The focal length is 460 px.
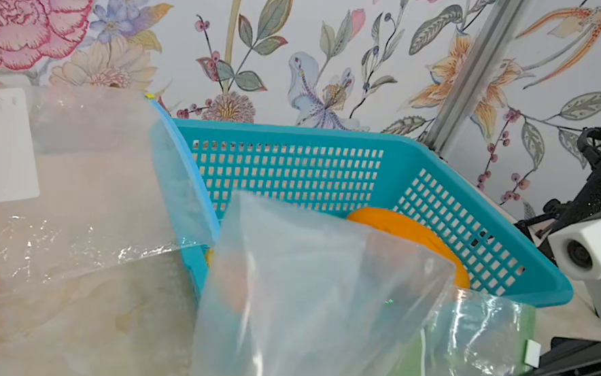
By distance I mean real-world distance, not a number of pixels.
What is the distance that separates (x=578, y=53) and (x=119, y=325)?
0.772 m

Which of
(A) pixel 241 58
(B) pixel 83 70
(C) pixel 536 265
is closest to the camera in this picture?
(C) pixel 536 265

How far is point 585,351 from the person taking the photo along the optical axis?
0.305m

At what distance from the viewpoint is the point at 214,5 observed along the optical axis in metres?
0.571

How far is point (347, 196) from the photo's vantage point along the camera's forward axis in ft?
1.958

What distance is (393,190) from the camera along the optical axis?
61.1cm

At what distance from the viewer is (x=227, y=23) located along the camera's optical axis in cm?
59.3

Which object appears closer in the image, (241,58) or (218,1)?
(218,1)

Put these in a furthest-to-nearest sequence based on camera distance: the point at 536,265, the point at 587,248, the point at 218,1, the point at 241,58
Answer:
the point at 241,58 → the point at 218,1 → the point at 536,265 → the point at 587,248

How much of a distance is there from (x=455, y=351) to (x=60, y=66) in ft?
1.582

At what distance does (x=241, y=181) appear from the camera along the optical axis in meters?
0.514

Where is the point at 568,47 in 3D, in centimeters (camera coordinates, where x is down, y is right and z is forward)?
(-20.0, 40.3, 80.5)

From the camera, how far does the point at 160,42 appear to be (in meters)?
0.554

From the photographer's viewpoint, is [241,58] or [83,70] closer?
[83,70]

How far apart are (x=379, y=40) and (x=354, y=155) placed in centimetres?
25.8

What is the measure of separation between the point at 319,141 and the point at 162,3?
239 mm

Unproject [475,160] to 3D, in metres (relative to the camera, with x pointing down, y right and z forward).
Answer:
(-0.046, 0.317, 0.933)

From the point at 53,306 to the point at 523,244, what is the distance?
44.3cm

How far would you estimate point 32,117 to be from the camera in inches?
14.40

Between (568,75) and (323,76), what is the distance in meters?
0.382

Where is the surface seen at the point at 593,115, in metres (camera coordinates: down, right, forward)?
(-0.098, 0.429, 0.780)

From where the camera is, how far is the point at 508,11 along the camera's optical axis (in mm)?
858
